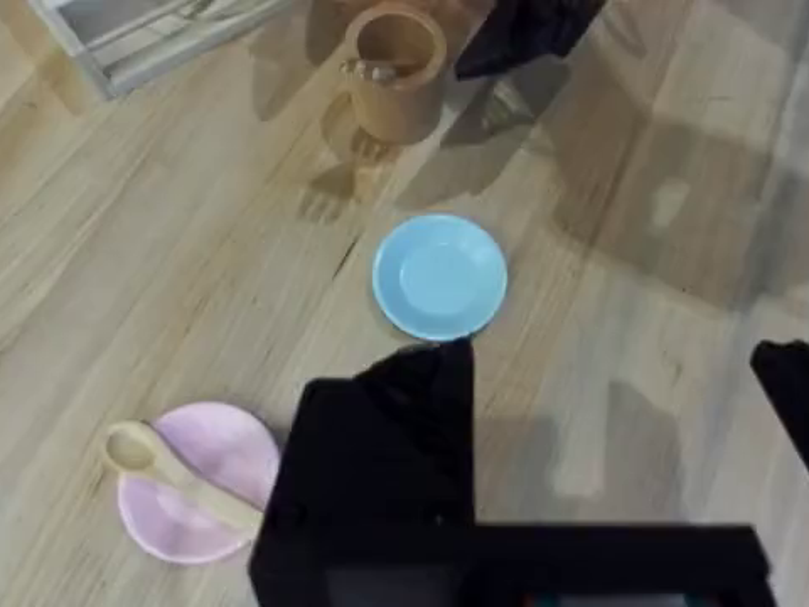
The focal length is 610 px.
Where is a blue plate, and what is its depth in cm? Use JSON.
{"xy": [440, 263], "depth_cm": 37.1}
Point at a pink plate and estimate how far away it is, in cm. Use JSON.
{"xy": [216, 435], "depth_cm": 32.2}
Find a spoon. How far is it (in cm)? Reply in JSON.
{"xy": [137, 454], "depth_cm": 30.7}
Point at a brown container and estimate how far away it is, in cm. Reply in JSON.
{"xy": [396, 36], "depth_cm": 37.1}
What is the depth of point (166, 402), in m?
0.332
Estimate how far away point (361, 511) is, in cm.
10.5
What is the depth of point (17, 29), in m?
0.391
